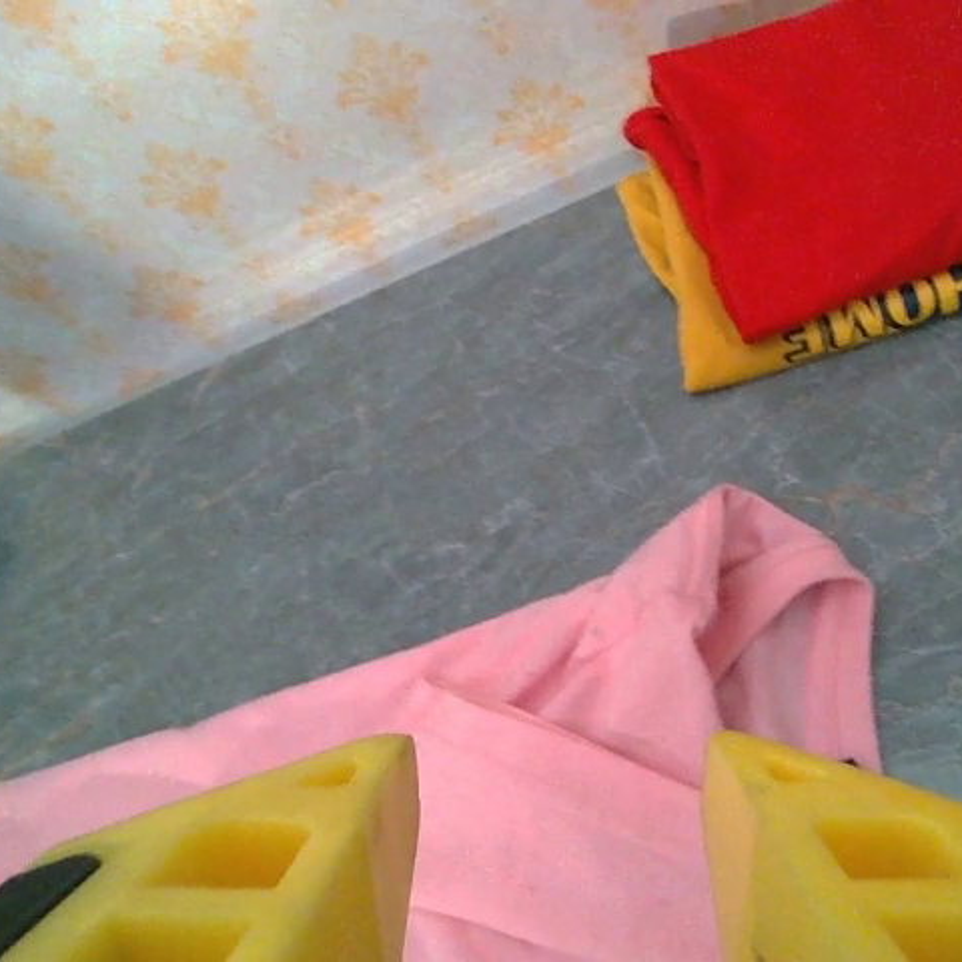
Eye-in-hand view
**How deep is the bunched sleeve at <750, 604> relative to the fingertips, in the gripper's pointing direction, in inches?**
approx. 6.4 inches

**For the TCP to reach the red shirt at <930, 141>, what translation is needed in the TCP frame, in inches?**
right by 6.3 inches, up by 2.2 inches, forward by 11.6 inches

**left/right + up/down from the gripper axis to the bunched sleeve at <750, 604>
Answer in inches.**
right by 2.7 inches, down by 3.6 inches

